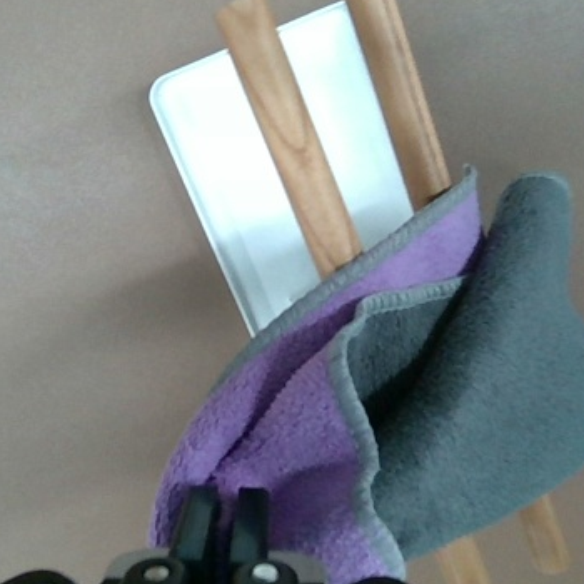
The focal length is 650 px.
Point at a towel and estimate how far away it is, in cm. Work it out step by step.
Position in the image: (434, 387)
Edge pixels: (307, 295), (485, 525)
Span in the image = sqrt((485 - 307)^2 + (525 - 295)^2) = 291 px
Physical span: about 8.9 cm
Distance from the camera = focal length * physical span / span in the image = 650 * 8.9 / 291 = 19.9 cm
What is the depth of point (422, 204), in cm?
21.5
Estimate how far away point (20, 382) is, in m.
0.318
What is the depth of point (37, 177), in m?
0.294
